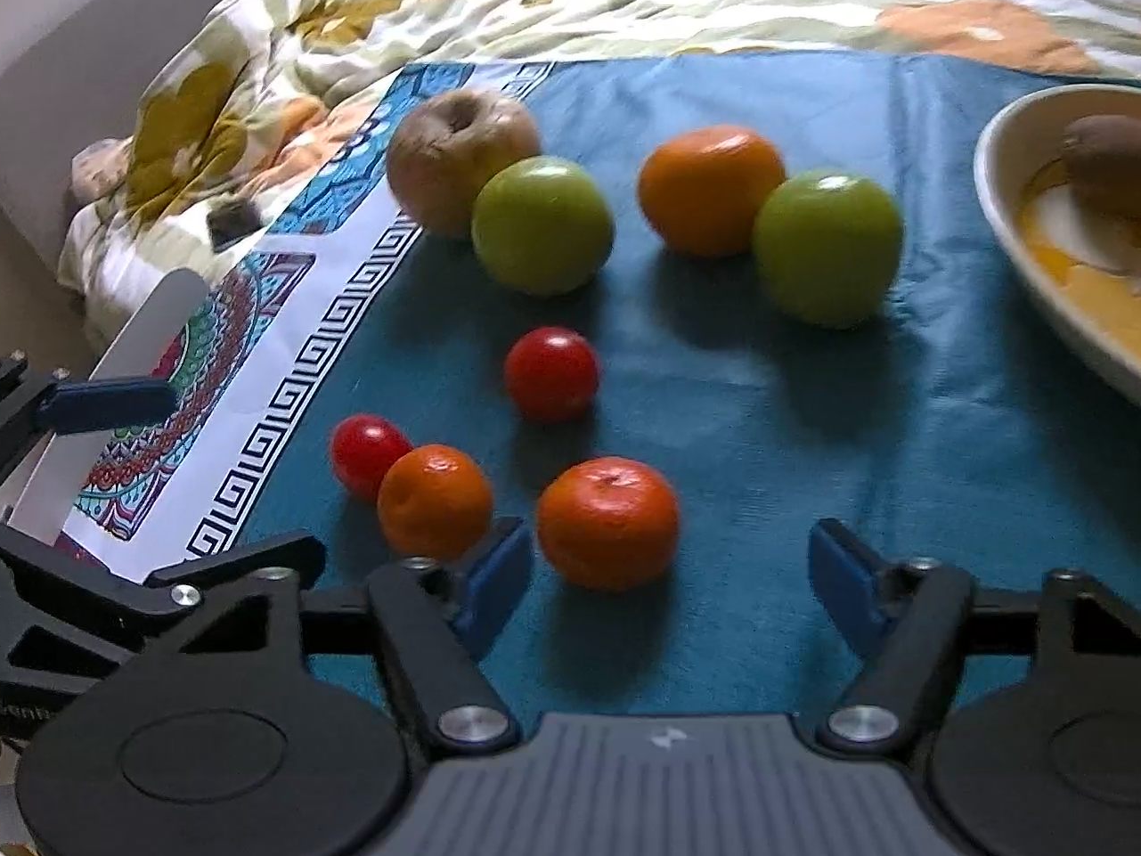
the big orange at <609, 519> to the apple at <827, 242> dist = 10.9 cm.
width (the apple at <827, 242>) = 4.9 cm.
